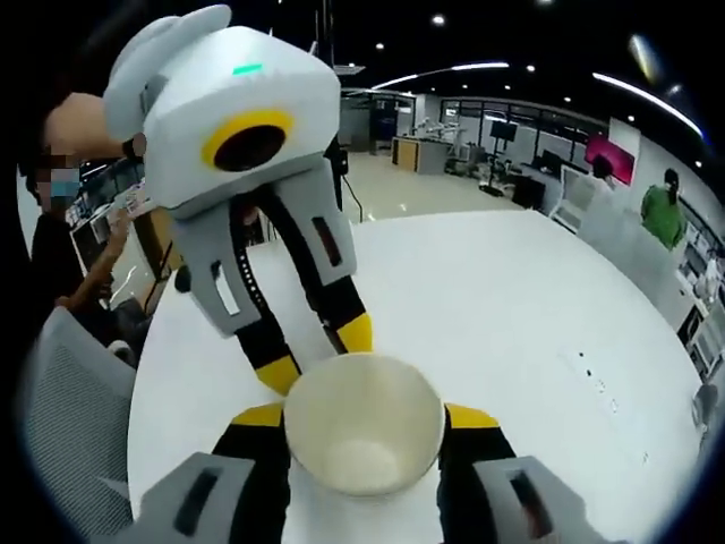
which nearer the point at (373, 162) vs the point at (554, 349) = The point at (554, 349)
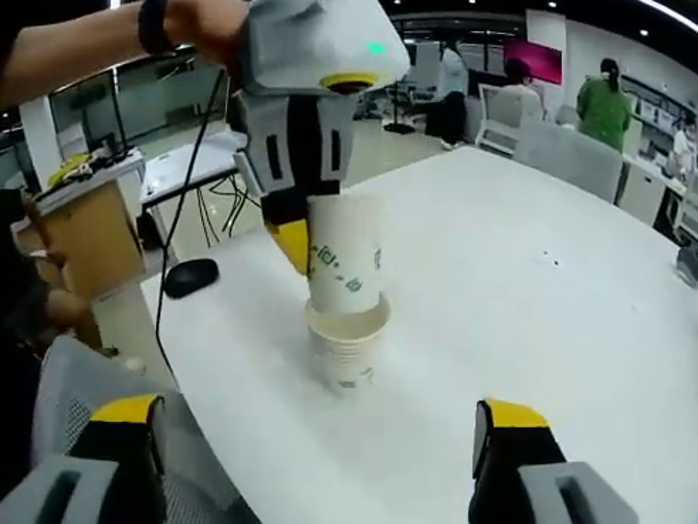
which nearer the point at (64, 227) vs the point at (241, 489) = The point at (241, 489)
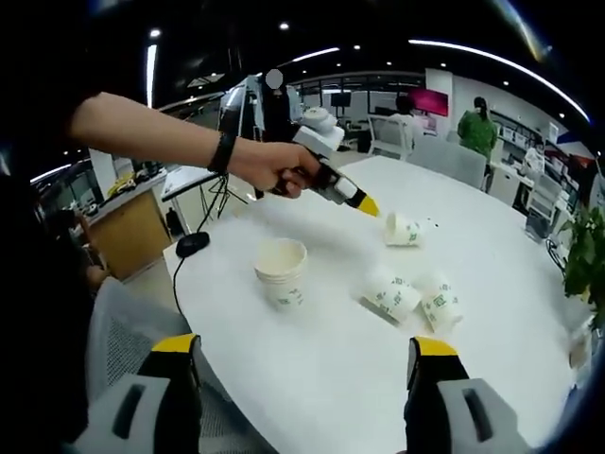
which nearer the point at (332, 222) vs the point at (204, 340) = The point at (204, 340)
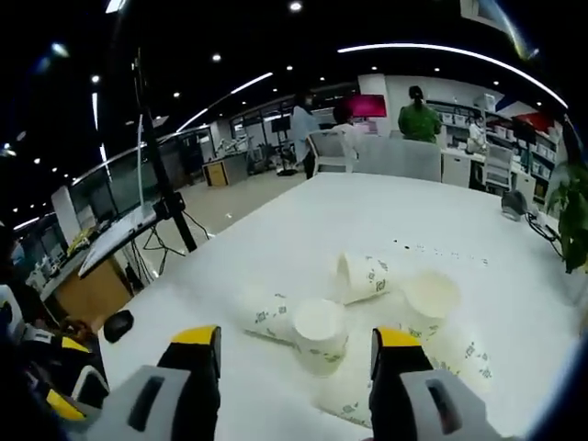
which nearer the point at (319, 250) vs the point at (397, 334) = The point at (397, 334)
